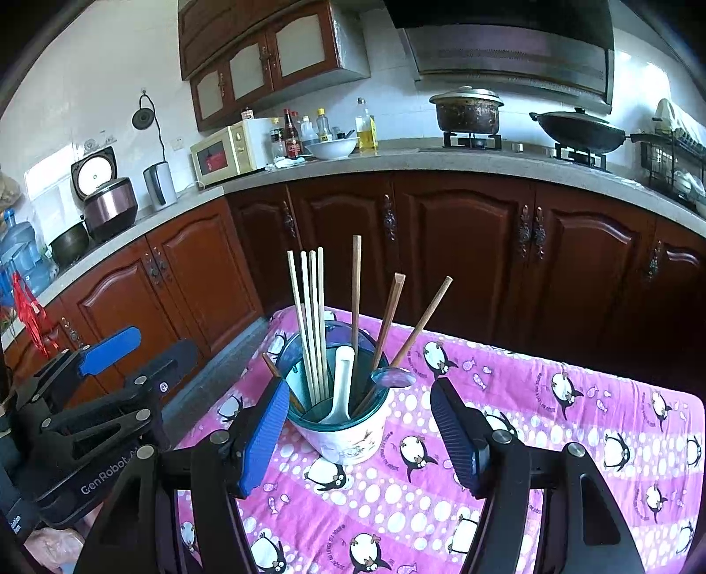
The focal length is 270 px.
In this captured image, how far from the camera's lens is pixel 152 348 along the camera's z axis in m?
0.884

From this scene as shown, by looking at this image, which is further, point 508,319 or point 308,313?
point 508,319

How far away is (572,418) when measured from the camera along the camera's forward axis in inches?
10.00

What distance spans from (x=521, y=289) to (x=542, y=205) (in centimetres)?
25.6

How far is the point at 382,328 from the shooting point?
263 mm

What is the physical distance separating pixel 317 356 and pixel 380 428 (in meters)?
0.106

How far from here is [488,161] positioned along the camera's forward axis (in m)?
0.528

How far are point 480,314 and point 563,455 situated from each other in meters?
0.818

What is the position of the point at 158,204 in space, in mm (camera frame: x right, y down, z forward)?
(-908, -504, 933)

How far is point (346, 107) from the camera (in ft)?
3.538

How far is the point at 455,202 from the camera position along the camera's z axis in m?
0.653

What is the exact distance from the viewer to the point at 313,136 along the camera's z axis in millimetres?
1039

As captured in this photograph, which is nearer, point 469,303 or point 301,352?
point 301,352

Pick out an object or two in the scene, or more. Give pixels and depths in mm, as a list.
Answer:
- pink penguin cloth (551,419): 270 mm
- white spoon (342,389): 222 mm
- teal liner (295,369): 298 mm
- purple spoon (392,377): 228 mm

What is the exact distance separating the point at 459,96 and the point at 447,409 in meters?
0.875

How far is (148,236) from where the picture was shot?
2.547ft

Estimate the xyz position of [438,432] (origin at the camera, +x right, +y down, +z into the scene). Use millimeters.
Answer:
(105, 151, 313)

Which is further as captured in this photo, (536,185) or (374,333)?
(536,185)
